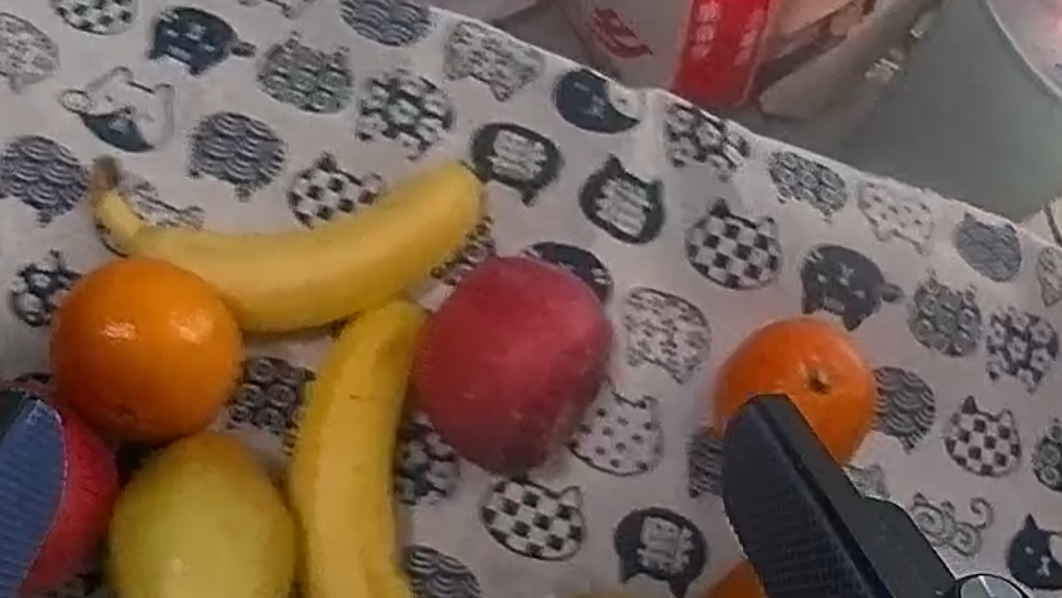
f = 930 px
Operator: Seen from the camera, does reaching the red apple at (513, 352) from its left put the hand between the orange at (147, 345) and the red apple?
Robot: Yes
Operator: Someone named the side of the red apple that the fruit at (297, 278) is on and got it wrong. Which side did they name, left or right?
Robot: Right
